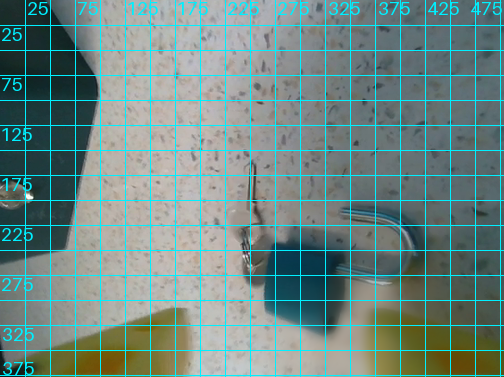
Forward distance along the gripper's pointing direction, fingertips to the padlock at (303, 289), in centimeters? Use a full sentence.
In the gripper's forward direction, the gap from the tips to the padlock at (303, 289) measures 1.6 cm.

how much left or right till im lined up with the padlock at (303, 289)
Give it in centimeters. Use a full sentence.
The left/right gap between the gripper fingers and the padlock at (303, 289) measures 0.8 cm to the right.

